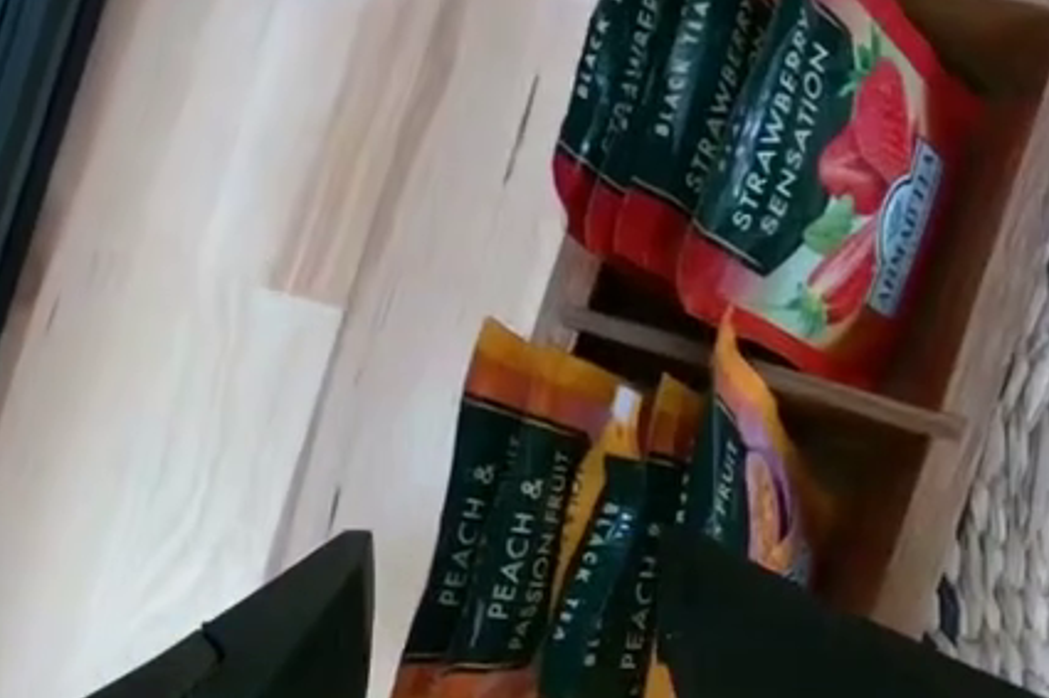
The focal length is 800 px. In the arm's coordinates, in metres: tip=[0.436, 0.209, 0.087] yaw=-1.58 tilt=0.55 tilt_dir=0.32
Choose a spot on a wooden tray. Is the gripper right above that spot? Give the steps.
Wooden tray: pixel (1020, 30)
Going straight down, the gripper lands at: (534, 568)
Gap right in the image ≈ 0.090 m
Gap up in the image ≈ 0.096 m
Image right, in the arm's axes = (cos(yaw), sin(yaw)) = (cos(-1.58), sin(-1.58)) = (-0.009, -1.000)
Image up, in the arm's axes = (-sin(yaw), cos(yaw)) = (1.000, -0.009)
Move = gap right · image right + gap up · image up = 0.090 · (-0.009, -1.000) + 0.096 · (1.000, -0.009) = (0.095, -0.091) m
Goal = tip + move = (0.436, 0.209) + (0.095, -0.091) = (0.531, 0.118) m
Distance to move = √(0.095² + (-0.091)²) = 0.132 m
Lined up (within 0.02 m)? 0.132 ≥ 0.02, so no
